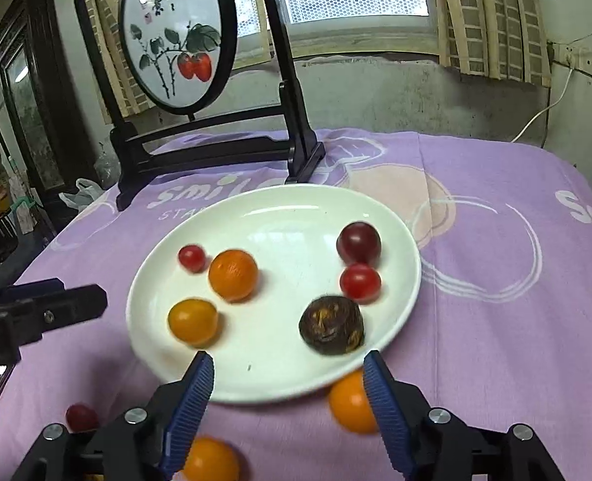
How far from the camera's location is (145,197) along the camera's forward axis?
505mm

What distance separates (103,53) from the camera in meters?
0.793

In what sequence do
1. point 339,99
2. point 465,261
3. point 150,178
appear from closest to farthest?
point 465,261, point 150,178, point 339,99

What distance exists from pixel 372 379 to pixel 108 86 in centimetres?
59.8

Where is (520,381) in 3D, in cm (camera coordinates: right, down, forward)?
(15.4, 8.9, 14.6)

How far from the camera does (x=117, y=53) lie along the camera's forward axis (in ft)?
2.869

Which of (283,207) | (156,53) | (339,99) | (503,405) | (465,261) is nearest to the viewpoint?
(503,405)

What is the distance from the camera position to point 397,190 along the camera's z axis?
0.335m

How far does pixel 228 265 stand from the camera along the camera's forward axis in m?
0.242

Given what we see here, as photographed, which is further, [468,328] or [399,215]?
[399,215]

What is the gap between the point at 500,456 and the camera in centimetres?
5.3

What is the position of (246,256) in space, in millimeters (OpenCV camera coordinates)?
(-41, 13, 247)

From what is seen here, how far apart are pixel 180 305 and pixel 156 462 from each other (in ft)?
0.547

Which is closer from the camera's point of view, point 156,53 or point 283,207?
point 283,207

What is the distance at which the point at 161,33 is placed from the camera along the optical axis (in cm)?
34.8

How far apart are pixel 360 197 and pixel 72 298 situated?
267 mm

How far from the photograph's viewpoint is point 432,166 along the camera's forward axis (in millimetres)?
369

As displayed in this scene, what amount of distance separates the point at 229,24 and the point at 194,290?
30.2 cm

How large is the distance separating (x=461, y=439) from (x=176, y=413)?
0.264 feet

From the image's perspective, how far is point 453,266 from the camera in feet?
0.777

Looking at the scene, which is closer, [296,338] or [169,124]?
[296,338]

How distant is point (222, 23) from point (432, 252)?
336 millimetres

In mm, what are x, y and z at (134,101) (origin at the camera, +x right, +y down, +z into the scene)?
(-627, -574, 989)
